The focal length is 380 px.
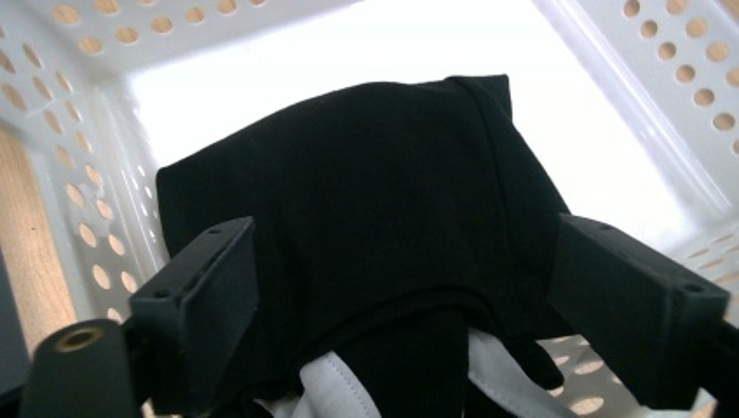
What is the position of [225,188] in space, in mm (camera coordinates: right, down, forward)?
(-53, -7, 141)

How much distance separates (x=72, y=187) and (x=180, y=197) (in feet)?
0.114

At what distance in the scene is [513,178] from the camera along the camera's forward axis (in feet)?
0.479

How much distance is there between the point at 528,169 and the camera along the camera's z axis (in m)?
0.149

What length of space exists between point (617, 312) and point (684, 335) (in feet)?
0.038

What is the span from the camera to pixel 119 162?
166 mm

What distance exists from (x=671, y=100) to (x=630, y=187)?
0.175ft

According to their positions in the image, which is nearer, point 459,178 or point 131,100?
point 459,178

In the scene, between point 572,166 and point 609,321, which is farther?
point 572,166

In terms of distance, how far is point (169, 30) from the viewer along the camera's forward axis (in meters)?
0.172

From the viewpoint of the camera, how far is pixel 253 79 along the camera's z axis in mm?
188

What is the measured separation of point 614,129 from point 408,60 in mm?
117

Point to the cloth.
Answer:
[366, 209]

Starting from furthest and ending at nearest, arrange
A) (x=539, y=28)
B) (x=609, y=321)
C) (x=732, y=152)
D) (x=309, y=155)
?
(x=539, y=28), (x=732, y=152), (x=309, y=155), (x=609, y=321)

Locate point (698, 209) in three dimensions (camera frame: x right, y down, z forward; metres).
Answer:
(0.170, 0.001, 0.194)

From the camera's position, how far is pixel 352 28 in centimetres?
20.4

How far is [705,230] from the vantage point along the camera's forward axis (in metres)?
0.191

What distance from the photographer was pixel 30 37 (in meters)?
0.140
